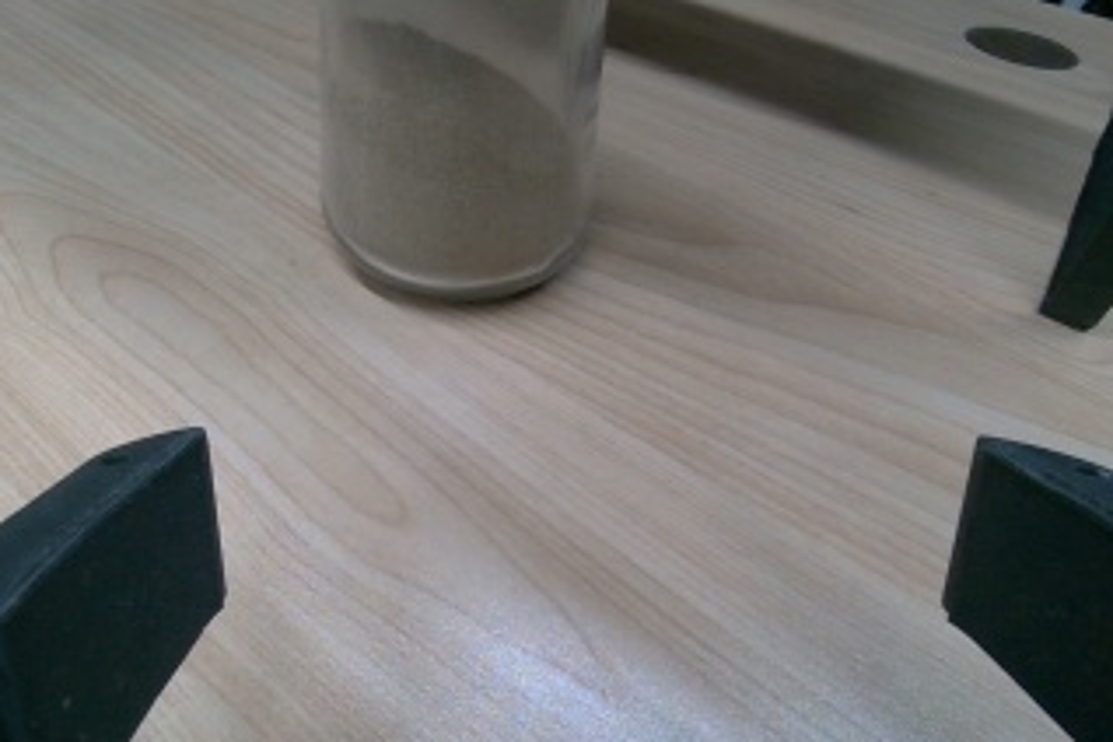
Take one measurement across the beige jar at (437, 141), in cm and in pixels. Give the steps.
Actual span: about 6.1 cm
Endpoints: (323, 141), (593, 141)
Span in pixels = 593 - 323 = 270 px
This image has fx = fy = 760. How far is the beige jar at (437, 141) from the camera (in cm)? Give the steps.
Depth = focal length * actual span / span in pixels = 760 * 6.1 / 270 = 17.2 cm
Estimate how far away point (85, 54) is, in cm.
25.3
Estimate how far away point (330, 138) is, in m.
0.169
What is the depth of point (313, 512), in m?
0.138
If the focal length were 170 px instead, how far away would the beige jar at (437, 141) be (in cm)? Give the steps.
Depth = focal length * actual span / span in pixels = 170 * 6.1 / 270 = 3.8 cm
